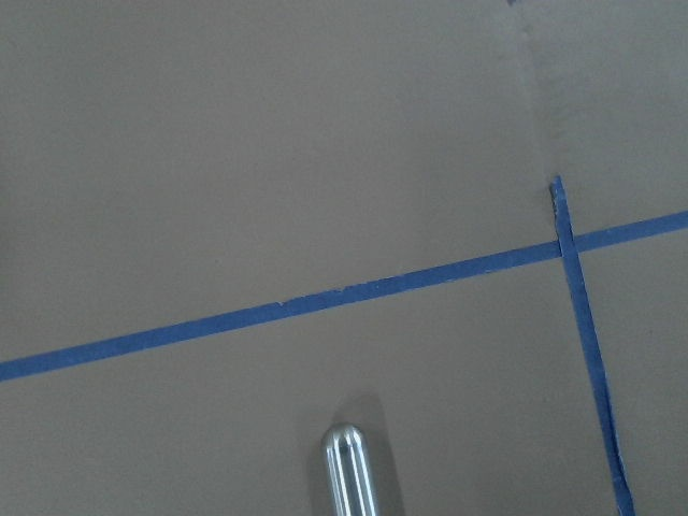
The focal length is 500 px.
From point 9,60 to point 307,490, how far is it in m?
0.282

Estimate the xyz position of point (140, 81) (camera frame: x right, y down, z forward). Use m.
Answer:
(-0.111, -0.098, 0.272)

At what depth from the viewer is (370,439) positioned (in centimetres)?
27.4

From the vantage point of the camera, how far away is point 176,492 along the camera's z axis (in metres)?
0.266

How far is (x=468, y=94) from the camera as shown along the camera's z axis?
285 millimetres

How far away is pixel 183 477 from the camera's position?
266 mm

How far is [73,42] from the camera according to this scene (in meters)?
0.270

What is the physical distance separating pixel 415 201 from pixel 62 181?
0.627 feet

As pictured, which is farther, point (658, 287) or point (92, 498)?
point (658, 287)

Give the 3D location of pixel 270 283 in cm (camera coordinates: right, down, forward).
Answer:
(-4.1, 1.2, 27.3)

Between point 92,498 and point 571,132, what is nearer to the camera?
point 92,498

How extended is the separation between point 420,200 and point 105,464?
0.726 feet

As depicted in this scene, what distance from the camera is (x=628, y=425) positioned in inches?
11.18

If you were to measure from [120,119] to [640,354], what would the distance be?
31.9cm

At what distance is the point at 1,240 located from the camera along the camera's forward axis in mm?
264

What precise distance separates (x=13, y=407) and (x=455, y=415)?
23.6cm

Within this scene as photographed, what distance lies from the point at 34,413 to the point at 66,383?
0.073 ft

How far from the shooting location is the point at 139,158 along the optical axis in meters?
0.270

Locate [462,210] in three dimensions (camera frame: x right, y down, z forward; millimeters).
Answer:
(67, -29, 282)

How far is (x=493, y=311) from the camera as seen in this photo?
28.1 cm
